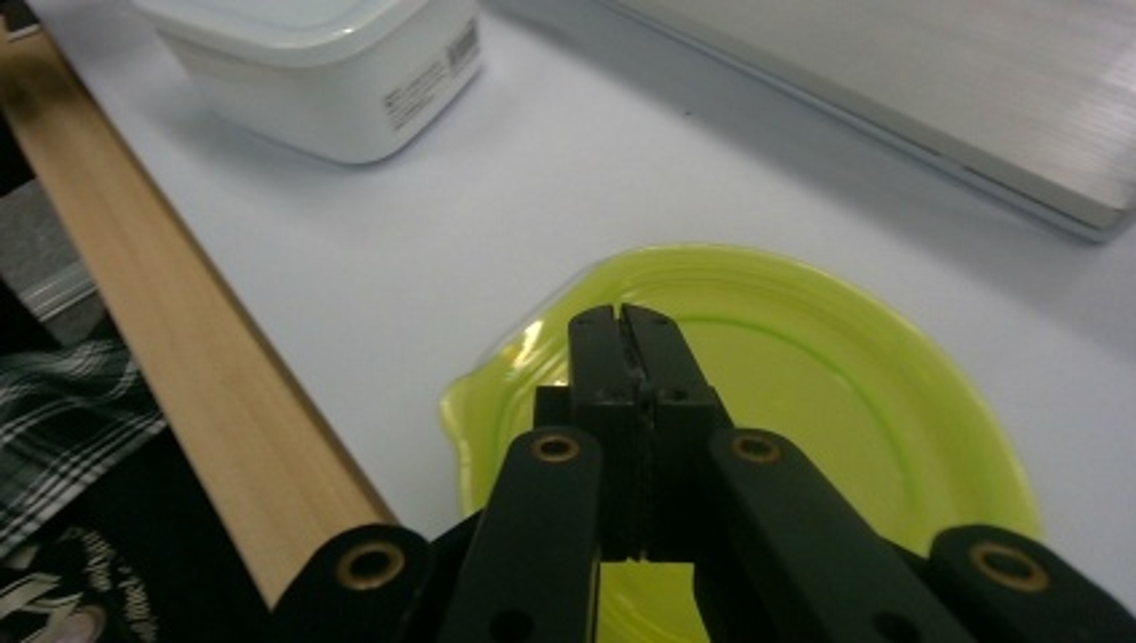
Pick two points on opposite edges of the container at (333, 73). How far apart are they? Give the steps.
True span ≈ 12.2 cm
Edges: (194, 81), (467, 81)
Span in the image = 467 - 194 = 273 px
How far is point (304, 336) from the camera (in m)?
0.218
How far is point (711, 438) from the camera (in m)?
0.075
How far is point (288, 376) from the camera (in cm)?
22.1
